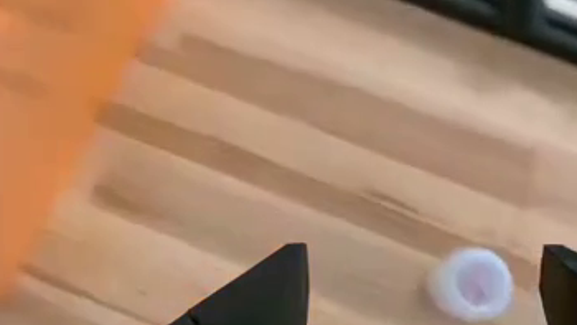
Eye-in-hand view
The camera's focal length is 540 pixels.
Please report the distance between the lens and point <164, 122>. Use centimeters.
33.2
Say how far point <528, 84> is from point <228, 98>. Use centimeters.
18.3
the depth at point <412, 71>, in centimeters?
32.1
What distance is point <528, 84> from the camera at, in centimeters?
31.0
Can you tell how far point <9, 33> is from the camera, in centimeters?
35.7
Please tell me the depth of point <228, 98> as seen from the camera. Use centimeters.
33.1
